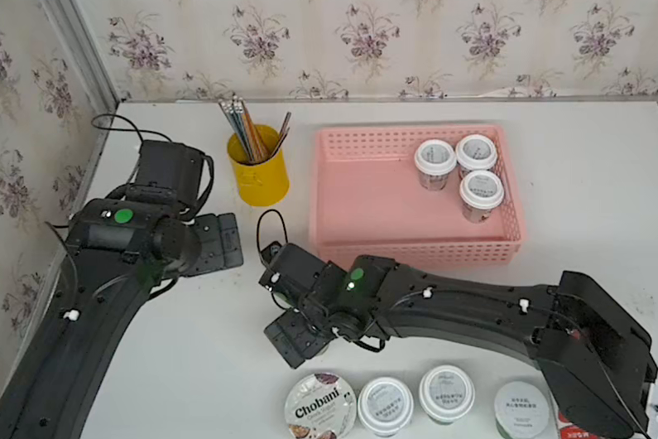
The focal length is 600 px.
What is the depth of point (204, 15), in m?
1.112
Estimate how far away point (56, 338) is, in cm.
44.8
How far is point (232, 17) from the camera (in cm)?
111.9
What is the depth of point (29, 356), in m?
0.443
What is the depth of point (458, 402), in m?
0.786
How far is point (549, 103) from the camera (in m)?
1.280
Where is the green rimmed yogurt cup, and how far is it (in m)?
(520, 411), 0.789 m
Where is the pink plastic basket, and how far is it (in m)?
(367, 197), 1.094 m
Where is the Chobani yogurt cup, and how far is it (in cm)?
(320, 408), 79.9 cm
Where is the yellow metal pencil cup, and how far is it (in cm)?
(262, 182), 101.3 cm
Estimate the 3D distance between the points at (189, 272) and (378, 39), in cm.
63.5
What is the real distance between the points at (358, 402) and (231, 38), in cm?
70.8
